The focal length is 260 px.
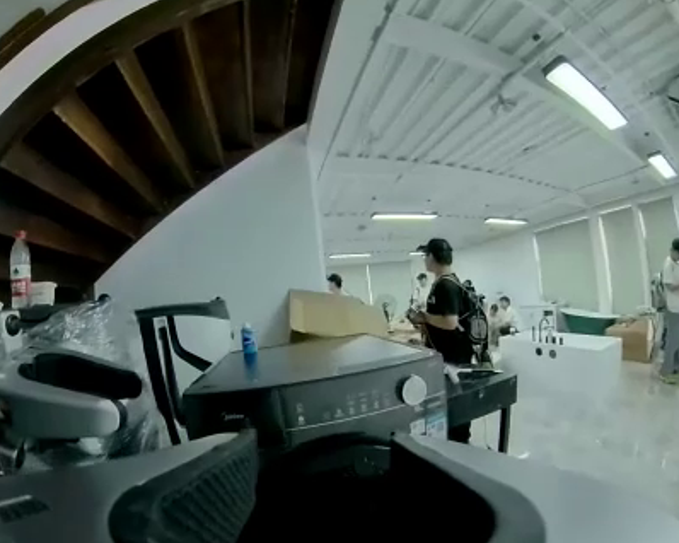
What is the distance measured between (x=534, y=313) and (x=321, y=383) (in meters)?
6.031

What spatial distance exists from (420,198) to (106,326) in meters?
4.338

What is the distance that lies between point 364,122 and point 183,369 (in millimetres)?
2453

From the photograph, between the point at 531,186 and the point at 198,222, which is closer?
the point at 198,222

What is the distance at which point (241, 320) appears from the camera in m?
1.772

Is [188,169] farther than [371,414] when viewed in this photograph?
Yes

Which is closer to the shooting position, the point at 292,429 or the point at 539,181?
the point at 292,429

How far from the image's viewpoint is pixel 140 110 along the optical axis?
2.886ft

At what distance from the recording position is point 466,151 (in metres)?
2.880

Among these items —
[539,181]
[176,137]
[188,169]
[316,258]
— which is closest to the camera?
[176,137]

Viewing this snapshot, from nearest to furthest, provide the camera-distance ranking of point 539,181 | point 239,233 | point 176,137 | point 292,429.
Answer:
point 292,429 < point 176,137 < point 239,233 < point 539,181

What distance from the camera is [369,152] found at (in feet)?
9.351

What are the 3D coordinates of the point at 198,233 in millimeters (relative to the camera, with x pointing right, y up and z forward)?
(-1004, 298, 1708)

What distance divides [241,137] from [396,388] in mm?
1900

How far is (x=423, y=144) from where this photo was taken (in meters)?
2.733

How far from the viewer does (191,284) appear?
1662 mm

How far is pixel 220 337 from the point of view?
4.177 feet

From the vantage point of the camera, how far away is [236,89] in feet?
4.187

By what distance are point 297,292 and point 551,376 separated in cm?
297.6

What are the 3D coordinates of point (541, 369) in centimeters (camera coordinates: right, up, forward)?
(244.7, -108.6, 254.3)

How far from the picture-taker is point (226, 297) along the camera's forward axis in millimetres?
1746

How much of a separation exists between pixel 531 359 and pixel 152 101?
13.670 ft

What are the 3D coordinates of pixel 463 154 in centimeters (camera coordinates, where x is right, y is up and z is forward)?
(150.8, 144.5, 295.2)
